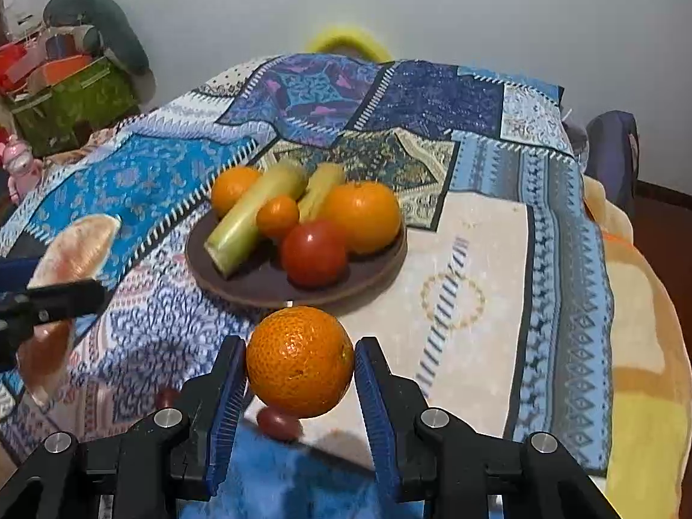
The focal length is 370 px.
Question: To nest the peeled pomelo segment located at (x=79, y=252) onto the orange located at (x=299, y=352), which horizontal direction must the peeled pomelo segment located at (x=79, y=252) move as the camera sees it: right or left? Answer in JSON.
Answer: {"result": "right"}

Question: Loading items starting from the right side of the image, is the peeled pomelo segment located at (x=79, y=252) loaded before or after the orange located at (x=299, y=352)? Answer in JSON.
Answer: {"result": "after"}

